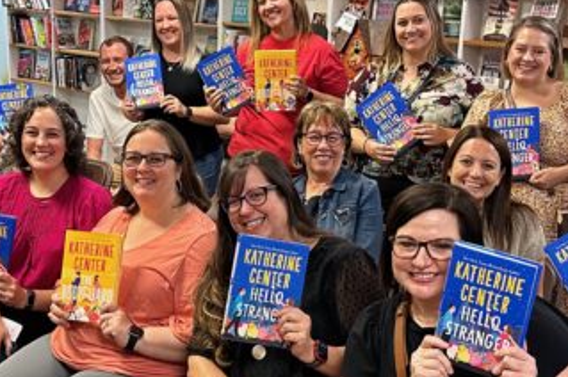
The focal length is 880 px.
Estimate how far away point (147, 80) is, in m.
3.43
